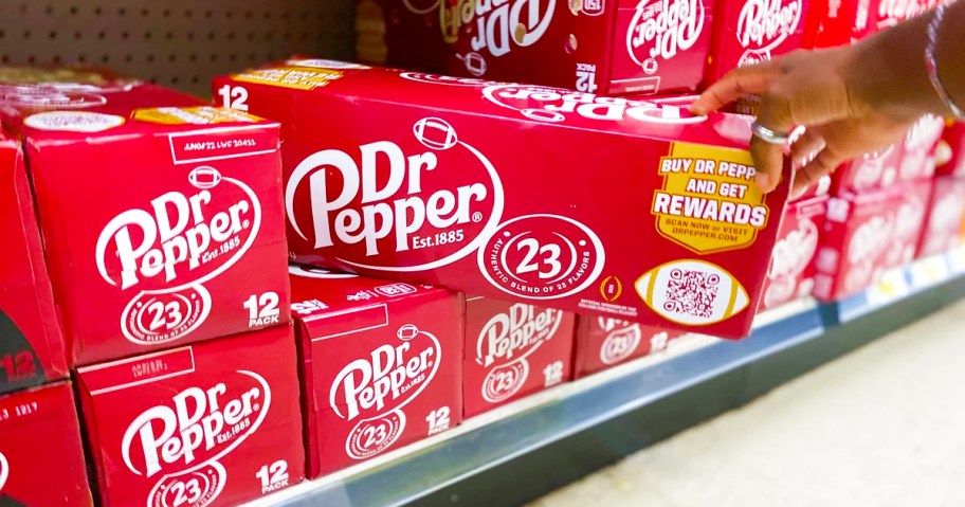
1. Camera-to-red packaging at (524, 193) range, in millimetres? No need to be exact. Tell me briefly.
The red packaging at (524, 193) sits about 679 mm away.
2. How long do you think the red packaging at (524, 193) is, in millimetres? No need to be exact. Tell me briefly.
About 360 mm.
